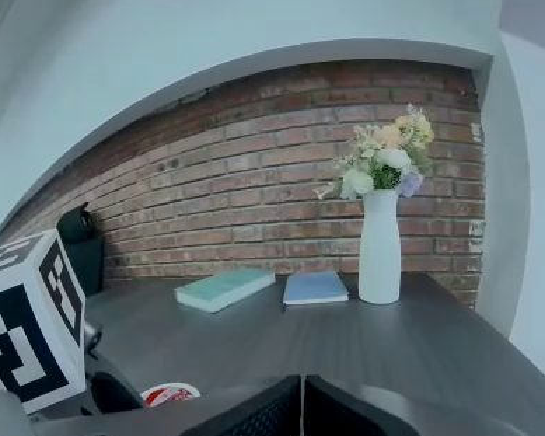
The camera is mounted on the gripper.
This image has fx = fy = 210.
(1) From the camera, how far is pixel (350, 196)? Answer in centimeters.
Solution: 42.8cm
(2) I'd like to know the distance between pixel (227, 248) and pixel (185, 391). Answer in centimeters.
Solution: 57.2cm
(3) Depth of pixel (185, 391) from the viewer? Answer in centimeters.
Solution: 18.5cm
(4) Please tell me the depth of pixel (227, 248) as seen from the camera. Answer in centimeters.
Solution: 74.8cm
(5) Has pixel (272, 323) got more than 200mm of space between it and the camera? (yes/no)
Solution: yes
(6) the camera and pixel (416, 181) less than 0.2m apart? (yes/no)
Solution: no
